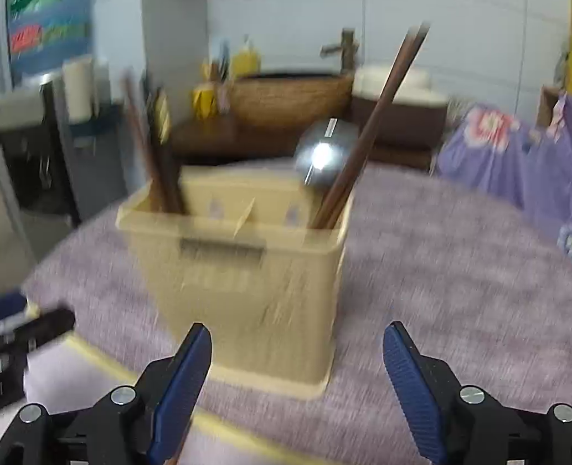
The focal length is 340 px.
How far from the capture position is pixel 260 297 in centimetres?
19.9

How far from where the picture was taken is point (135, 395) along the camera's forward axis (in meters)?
0.072

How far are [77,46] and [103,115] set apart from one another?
264mm

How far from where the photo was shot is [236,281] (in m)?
0.196

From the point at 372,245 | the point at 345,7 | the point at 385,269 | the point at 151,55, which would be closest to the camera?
the point at 385,269

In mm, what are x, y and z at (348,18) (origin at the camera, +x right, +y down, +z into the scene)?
(210, -746, 999)

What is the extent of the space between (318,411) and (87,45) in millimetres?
1138

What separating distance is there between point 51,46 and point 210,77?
2.023ft

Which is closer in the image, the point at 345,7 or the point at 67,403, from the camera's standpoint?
the point at 67,403

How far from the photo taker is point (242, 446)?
8.47 inches

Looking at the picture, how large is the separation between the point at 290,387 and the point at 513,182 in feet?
2.289

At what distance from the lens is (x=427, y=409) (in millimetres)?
72

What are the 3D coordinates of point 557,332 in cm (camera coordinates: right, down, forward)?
(28.9, 10.5, 26.5)

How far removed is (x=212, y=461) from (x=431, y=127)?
754 mm

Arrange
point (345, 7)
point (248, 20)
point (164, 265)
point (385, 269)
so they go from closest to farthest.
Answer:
point (164, 265), point (385, 269), point (345, 7), point (248, 20)

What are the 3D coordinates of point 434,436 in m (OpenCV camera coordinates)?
(0.035, 0.048, 0.064)

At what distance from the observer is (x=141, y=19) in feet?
2.559

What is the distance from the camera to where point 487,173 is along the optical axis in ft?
2.194

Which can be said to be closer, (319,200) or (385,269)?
(319,200)

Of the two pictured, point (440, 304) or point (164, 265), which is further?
point (440, 304)

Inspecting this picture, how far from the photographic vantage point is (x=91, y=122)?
77.4cm

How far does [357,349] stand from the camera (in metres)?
0.289
